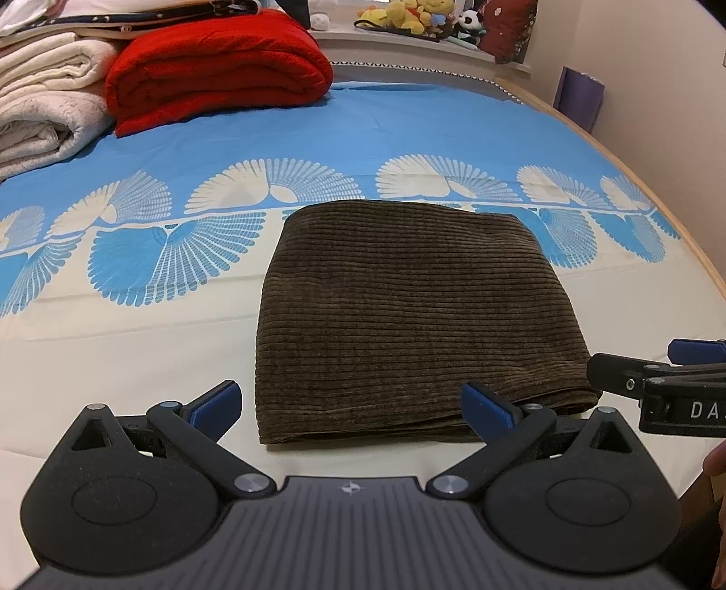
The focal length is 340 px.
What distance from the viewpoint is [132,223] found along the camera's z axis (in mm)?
435

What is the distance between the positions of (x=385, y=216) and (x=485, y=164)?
0.418 metres

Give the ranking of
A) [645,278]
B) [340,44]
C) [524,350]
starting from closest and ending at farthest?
[524,350] → [645,278] → [340,44]

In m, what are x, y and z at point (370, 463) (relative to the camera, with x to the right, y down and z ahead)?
(0.012, 0.132, 0.265)

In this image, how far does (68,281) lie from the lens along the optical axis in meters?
0.353

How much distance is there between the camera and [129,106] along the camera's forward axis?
58.6 cm

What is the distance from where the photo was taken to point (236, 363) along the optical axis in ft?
1.049

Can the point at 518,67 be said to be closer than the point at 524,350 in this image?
No

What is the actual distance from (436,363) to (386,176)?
0.392 meters

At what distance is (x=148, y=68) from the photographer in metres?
0.515

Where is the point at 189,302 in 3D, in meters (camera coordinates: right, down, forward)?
(-0.192, -0.004, 0.360)

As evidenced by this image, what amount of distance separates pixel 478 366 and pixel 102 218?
1.927ft

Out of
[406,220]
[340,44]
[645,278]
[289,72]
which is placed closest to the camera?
[406,220]

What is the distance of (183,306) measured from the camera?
356 millimetres

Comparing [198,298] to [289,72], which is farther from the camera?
[289,72]

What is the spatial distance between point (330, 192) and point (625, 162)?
1.285 metres

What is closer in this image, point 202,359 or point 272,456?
point 272,456

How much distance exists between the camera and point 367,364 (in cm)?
27.2

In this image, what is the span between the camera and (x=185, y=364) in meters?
0.312

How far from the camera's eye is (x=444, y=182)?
0.567 metres

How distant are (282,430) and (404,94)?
0.989 metres

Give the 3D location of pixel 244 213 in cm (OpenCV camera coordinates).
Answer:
(-16.3, -13.7, 46.8)

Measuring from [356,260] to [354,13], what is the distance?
1.654 meters
